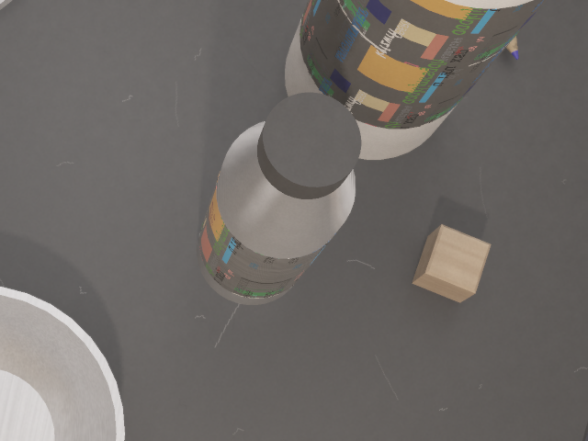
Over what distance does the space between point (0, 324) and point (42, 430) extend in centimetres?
4.5

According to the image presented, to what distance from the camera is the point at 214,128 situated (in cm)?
47.5

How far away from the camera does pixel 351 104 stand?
17.02 inches

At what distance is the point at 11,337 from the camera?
423 millimetres

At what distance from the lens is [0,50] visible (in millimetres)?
468

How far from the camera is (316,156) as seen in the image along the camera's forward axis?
325mm

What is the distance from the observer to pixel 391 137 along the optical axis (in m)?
0.46

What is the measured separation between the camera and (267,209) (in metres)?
0.35

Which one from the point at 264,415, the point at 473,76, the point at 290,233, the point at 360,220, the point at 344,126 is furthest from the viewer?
the point at 360,220

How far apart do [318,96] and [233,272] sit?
10.4 centimetres

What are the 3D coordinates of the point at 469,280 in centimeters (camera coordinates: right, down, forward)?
(7.3, 2.5, 45.1)

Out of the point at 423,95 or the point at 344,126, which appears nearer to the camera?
the point at 344,126

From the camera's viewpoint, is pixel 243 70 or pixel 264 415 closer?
pixel 264 415

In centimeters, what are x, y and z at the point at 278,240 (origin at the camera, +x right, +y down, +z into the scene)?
(-0.5, 0.6, 35.8)

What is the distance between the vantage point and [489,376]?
1.528 feet

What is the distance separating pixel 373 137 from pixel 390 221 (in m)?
0.04

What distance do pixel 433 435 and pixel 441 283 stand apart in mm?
64
